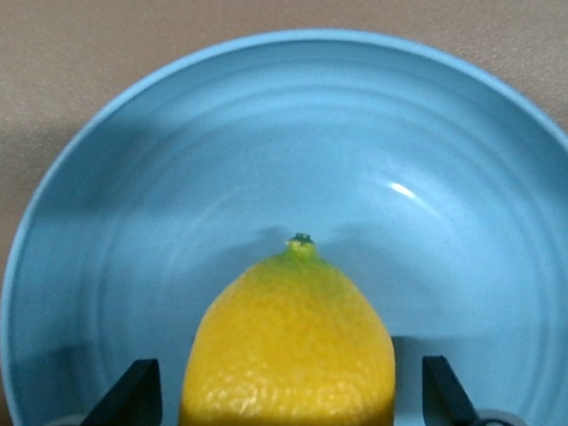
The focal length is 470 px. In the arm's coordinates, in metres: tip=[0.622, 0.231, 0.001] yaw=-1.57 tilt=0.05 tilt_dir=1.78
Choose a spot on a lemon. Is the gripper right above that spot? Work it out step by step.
Lemon: at (289, 391)
Spot straight below the gripper: (293, 358)
Offset right in the picture ≈ 0.006 m
Offset up in the picture ≈ 0.020 m, ignoring height (the point only appears below the landing spot because of the viewpoint)
Picture right, in the arm's axes = (cos(yaw), sin(yaw)) = (cos(-1.57), sin(-1.57)) = (0.001, -1.000)
Picture up, in the arm's axes = (-sin(yaw), cos(yaw)) = (1.000, 0.001)
Move = offset right * picture right + offset up * picture up = 0.006 * (0.001, -1.000) + 0.020 * (1.000, 0.001) = (0.020, -0.006) m
Target = tip + move = (0.622, 0.231) + (0.020, -0.006) = (0.642, 0.225) m
Distance to move = sqrt(0.020^2 + (-0.006)^2) = 0.021 m
Lined up (within 0.02 m)? 0.021 >= 0.02, so no
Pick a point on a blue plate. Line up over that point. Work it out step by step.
Blue plate: at (424, 175)
Spot straight below the gripper: (293, 358)
Offset right in the picture ≈ 0.045 m
Offset up in the picture ≈ 0.067 m
Picture right, in the arm's axes = (cos(yaw), sin(yaw)) = (cos(-1.57), sin(-1.57)) = (0.001, -1.000)
Picture up, in the arm's axes = (-sin(yaw), cos(yaw)) = (1.000, 0.001)
Move = offset right * picture right + offset up * picture up = 0.045 * (0.001, -1.000) + 0.067 * (1.000, 0.001) = (0.067, -0.045) m
Target = tip + move = (0.622, 0.231) + (0.067, -0.045) = (0.689, 0.186) m
Distance to move = sqrt(0.067^2 + (-0.045)^2) = 0.081 m
Lined up before moving (within 0.02 m)? 0.081 >= 0.02, so no
